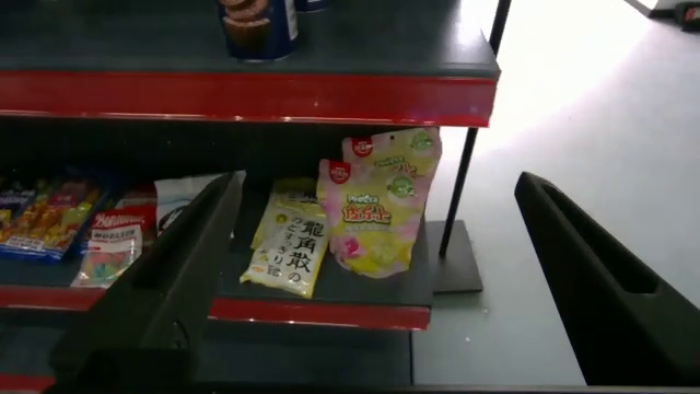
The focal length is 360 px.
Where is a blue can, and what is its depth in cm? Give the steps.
Pixel: (258, 21)
Edge pixels: (223, 30), (296, 30)
Apparent size = 296 - 223 = 73 px
Physical size: about 6.3 cm
Depth = focal length * physical size / apparent size = 360 * 6.3 / 73 = 31.1 cm
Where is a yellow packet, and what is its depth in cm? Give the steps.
Pixel: (288, 255)
Edge pixels: (264, 238), (323, 256)
Apparent size = sqrt((323 - 264)^2 + (256 - 238)^2) = 62 px
Physical size: about 11.6 cm
Depth = focal length * physical size / apparent size = 360 * 11.6 / 62 = 67.4 cm
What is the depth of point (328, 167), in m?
0.58
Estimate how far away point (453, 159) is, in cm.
164.1
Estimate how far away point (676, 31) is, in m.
2.33
